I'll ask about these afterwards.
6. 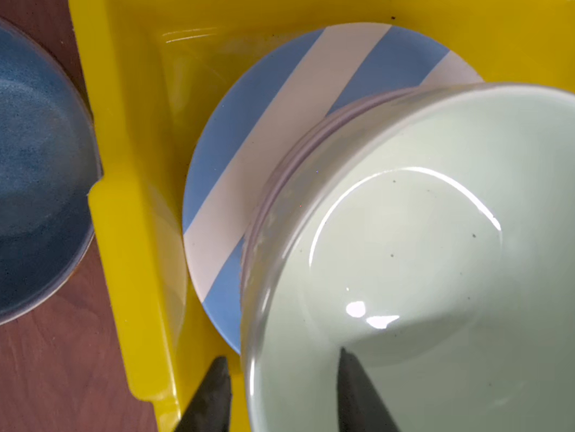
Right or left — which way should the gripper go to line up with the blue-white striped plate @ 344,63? right
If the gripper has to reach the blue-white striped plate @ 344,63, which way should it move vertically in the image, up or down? up
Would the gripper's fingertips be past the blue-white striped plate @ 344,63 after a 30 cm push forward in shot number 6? yes
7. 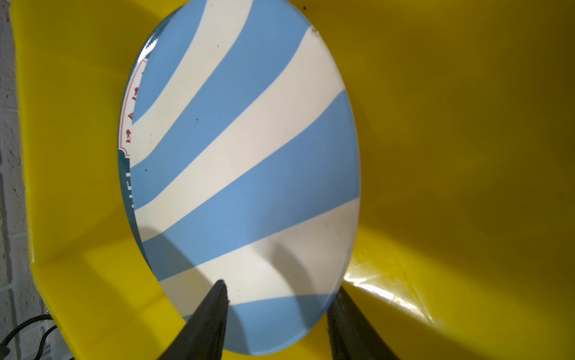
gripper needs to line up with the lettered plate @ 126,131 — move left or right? left
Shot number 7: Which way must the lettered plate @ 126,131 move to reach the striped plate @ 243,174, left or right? right
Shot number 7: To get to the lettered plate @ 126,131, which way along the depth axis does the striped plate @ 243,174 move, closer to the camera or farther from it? farther
